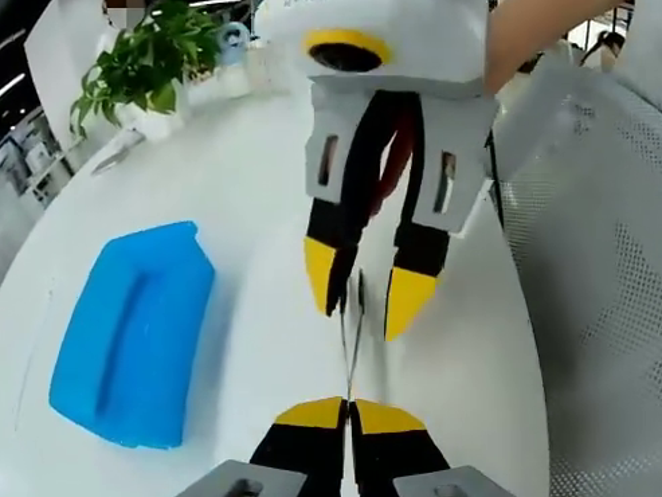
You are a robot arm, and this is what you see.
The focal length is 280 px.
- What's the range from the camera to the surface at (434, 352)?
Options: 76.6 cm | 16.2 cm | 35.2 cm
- 16.2 cm
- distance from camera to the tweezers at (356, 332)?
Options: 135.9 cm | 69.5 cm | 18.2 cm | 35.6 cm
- 18.2 cm
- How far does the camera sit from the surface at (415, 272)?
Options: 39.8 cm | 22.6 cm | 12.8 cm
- 12.8 cm
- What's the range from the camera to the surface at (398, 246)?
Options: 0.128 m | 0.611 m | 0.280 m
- 0.128 m
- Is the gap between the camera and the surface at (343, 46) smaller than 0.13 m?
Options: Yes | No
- Yes
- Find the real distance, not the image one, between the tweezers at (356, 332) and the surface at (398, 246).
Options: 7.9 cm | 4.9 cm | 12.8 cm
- 7.9 cm
